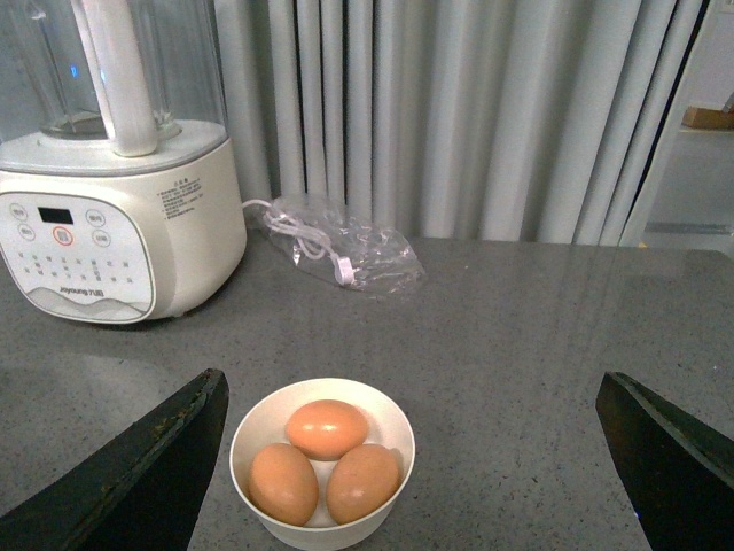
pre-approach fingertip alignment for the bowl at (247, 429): Left by 0.09 m; down by 0.17 m.
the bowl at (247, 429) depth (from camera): 0.31 m.
